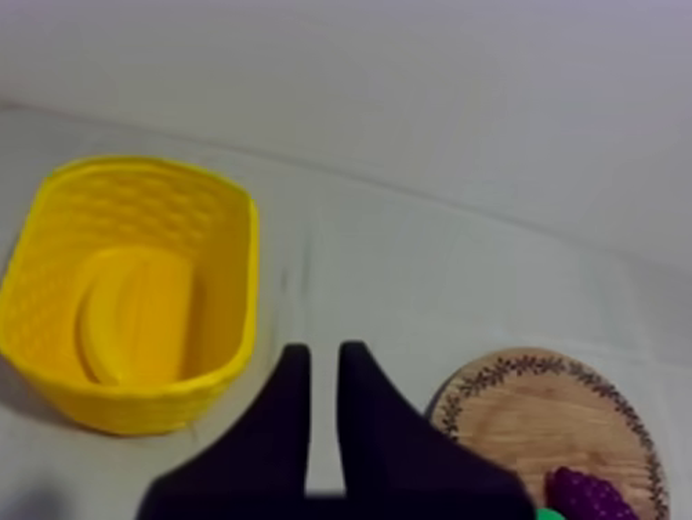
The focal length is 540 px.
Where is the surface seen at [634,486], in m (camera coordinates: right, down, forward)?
(0.326, 0.250, 0.495)

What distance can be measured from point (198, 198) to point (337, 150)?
0.277m

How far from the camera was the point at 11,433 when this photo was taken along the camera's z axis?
355 millimetres

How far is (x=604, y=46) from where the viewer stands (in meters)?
0.581

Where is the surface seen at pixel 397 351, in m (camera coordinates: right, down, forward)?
(0.053, 0.095, 0.546)

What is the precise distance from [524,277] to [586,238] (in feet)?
0.629

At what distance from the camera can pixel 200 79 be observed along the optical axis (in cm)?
63.6

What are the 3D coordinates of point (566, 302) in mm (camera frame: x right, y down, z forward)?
(303, 57, 687)

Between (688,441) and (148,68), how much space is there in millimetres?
851

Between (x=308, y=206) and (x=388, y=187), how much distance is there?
13.8cm

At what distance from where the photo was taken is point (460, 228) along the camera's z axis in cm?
72.5

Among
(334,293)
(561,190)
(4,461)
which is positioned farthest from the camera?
(561,190)

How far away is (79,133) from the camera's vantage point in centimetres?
63.1

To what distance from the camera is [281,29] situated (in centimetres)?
59.1

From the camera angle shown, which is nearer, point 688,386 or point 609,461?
point 609,461

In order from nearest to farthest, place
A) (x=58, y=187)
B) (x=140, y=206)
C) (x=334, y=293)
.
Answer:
(x=58, y=187), (x=140, y=206), (x=334, y=293)

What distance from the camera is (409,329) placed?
570mm

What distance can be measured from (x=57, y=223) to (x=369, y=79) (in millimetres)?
404

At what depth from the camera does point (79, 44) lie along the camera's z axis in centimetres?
59.3

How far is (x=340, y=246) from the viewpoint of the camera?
62.6cm

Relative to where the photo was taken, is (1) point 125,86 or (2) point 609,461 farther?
(1) point 125,86

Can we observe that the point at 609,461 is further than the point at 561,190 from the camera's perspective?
No

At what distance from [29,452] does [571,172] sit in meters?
0.741
